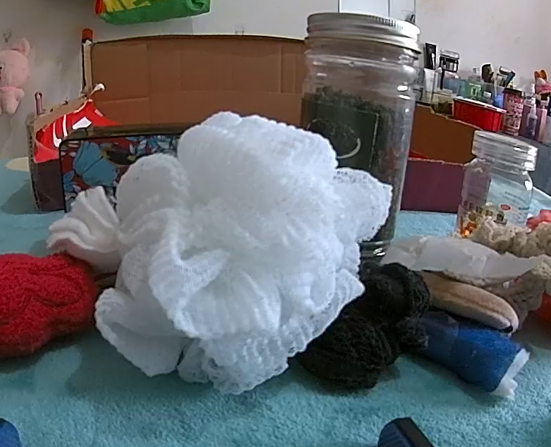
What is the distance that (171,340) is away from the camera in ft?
0.356

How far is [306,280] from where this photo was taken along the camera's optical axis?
10.5cm

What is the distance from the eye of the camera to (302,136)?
133 mm

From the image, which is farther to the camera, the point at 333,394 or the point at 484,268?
the point at 484,268

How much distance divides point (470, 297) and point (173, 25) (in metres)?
1.368

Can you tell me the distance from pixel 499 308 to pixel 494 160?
0.364ft

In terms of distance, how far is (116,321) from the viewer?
0.107 metres

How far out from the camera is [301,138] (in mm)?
132

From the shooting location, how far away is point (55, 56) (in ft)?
3.977

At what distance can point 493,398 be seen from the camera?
132mm

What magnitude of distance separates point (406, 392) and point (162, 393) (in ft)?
0.264

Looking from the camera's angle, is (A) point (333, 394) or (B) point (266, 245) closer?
(B) point (266, 245)

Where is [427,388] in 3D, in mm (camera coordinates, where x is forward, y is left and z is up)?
(136, -55, -54)

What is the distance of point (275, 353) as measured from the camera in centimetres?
10.8

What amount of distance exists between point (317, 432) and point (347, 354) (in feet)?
0.091

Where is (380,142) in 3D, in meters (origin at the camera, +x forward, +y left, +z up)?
(0.198, -0.050, 0.039)

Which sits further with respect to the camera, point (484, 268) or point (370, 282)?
point (484, 268)
